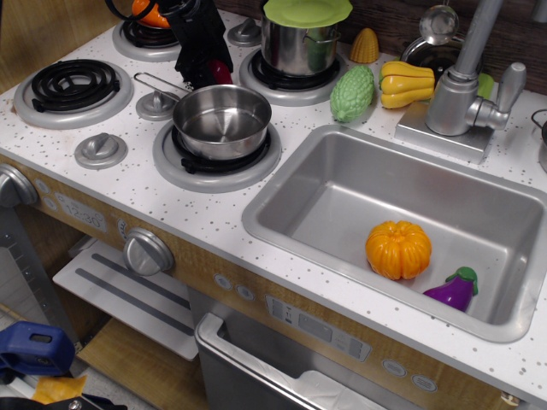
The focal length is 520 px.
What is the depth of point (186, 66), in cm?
53.6
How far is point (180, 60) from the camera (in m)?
0.547
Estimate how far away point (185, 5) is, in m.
0.522
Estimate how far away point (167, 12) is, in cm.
52.6
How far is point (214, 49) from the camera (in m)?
0.594
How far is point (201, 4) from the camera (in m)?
0.519
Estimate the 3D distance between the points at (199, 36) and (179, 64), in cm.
3.6
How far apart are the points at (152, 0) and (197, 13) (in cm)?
5.1
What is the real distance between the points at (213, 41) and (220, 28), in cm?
1.7
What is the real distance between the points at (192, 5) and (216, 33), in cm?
3.7
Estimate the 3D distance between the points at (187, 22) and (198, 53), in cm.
3.2
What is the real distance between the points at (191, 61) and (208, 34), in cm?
3.3
